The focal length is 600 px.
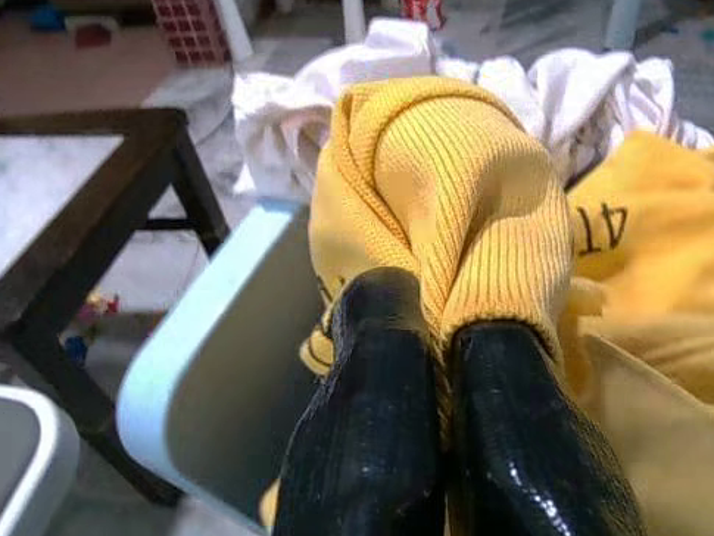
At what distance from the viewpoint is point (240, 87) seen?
1.116ft

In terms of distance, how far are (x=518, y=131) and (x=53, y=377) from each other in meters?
0.68

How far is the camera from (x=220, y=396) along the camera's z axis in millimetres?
288

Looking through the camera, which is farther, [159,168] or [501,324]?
[159,168]

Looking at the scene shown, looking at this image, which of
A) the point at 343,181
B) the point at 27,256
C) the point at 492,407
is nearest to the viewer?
the point at 492,407

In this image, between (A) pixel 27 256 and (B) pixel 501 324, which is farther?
(A) pixel 27 256

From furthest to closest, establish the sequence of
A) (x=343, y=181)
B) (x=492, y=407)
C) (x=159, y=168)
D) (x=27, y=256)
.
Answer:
(x=159, y=168) → (x=27, y=256) → (x=343, y=181) → (x=492, y=407)

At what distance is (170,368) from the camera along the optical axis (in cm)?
27.6

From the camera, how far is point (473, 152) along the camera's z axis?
10.3 cm

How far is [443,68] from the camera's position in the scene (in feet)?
1.09

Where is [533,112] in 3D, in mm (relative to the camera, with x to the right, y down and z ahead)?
(104, -91, 345)

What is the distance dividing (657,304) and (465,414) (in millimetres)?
211

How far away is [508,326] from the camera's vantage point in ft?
0.23

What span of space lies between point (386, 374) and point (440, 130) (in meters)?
0.06

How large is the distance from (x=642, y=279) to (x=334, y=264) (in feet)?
0.61

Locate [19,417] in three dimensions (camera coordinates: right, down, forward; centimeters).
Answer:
(-30.3, 13.5, 55.7)

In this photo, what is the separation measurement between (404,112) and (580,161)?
0.976 ft

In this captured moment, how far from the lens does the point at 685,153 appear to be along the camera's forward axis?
341 mm

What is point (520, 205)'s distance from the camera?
10.1cm

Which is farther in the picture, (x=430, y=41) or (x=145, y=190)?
(x=145, y=190)

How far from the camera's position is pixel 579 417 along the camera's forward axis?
0.06 metres

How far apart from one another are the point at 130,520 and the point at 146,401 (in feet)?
2.47

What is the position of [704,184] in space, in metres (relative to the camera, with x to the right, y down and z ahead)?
(0.196, -0.047, 0.324)
